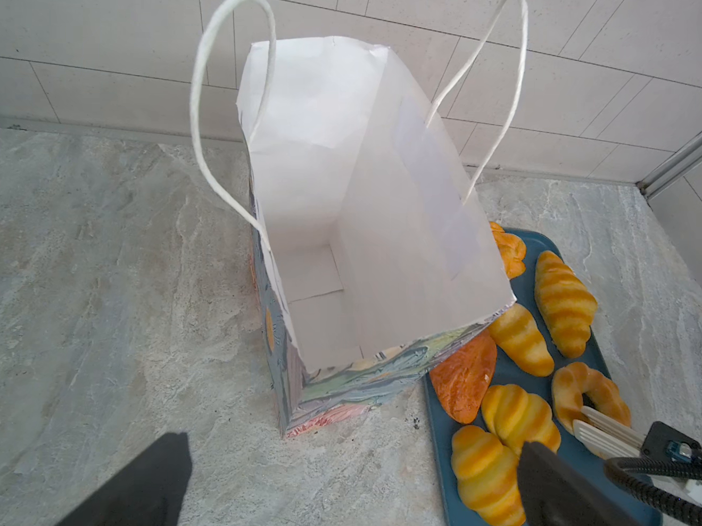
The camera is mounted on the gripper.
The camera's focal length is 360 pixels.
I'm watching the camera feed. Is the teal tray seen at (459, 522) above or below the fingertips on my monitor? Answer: Below
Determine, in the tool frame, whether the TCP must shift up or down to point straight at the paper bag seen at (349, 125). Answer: up
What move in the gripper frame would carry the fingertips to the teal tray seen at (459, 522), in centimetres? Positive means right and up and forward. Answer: 11.1, -31.3, 14.7
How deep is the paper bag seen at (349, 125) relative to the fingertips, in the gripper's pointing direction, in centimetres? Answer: 28.1
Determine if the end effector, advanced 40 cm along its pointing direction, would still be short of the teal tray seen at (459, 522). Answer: No
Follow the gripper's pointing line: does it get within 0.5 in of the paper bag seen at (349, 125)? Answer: No
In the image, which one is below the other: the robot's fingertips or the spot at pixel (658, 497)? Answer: The spot at pixel (658, 497)
